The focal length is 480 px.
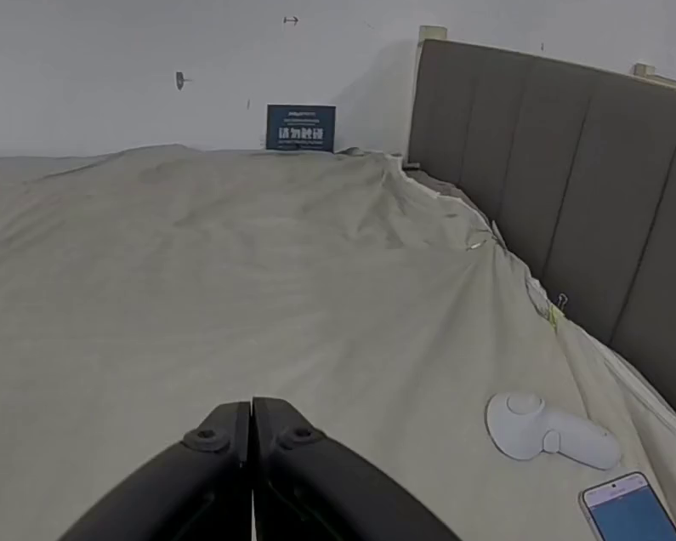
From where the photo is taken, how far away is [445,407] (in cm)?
44.2

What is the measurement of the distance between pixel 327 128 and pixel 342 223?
0.534m

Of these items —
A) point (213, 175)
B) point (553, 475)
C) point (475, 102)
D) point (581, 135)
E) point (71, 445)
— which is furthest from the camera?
point (213, 175)

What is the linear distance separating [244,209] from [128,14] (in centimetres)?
62.4

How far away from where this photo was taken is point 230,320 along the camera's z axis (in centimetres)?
53.4

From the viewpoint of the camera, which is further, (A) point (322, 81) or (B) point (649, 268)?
(A) point (322, 81)

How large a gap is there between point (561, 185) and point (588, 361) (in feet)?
0.787

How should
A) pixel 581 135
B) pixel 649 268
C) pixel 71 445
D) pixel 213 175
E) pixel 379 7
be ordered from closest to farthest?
pixel 71 445, pixel 649 268, pixel 581 135, pixel 213 175, pixel 379 7

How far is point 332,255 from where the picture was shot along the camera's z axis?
67.7 cm

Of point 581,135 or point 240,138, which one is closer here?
point 581,135

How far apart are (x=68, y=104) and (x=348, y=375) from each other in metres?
1.013

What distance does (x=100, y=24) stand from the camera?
3.123 ft

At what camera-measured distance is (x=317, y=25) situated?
108.2 centimetres

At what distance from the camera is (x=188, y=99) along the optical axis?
1.096m

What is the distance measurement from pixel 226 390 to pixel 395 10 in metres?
1.044

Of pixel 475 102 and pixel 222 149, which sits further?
pixel 222 149

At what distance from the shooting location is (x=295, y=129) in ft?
3.933

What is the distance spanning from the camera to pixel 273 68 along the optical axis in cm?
111.0

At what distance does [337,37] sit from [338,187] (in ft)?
1.502

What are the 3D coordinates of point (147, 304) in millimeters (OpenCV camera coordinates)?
(-222, 45, 539)

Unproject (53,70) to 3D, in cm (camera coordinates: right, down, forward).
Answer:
(-69.5, -48.3, 97.3)

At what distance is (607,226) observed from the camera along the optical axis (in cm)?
51.6

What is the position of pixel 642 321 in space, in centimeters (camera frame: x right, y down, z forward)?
(32.9, 6.4, 46.4)
